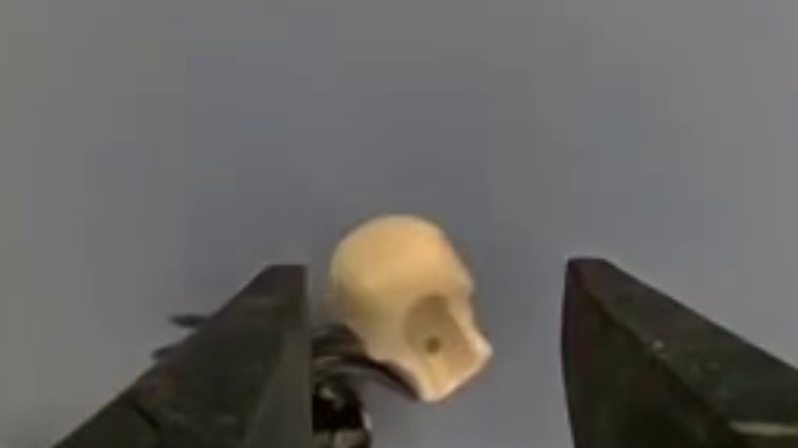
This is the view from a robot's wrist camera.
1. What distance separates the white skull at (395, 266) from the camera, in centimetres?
Around 12 centimetres.
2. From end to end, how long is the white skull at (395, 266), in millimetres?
Roughly 23 millimetres at its longest.
